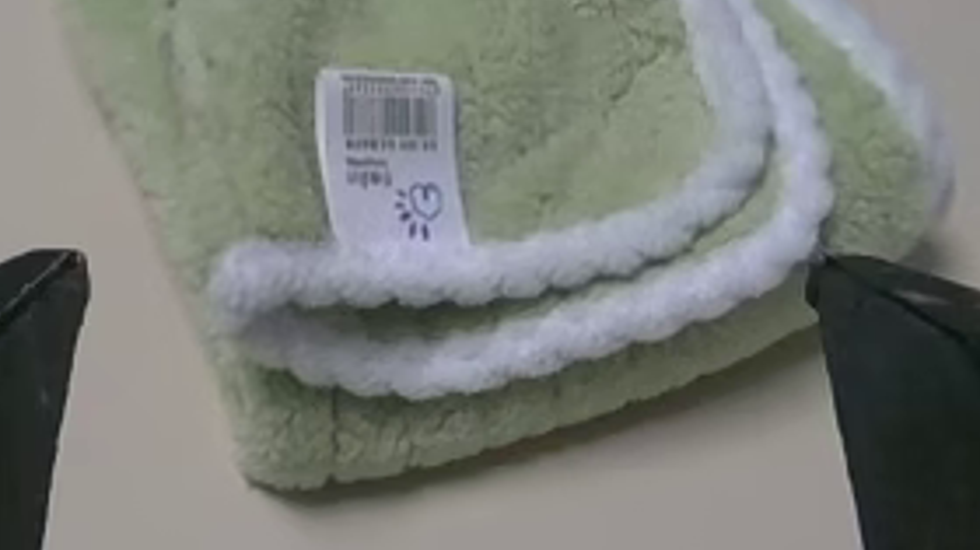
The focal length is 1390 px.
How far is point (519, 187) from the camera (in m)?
0.240
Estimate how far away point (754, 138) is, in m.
0.245
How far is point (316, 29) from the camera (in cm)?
24.3
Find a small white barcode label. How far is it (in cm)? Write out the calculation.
Location: (390, 162)
Edges: (382, 70), (398, 244)
Size in pixels = √((398 − 382)² + (244 − 70)²) = 175 px
True size ≈ 3.0 cm
Distance from the camera = focal length × true size / size in pixels = 1390 × 3.0 / 175 = 23.8 cm
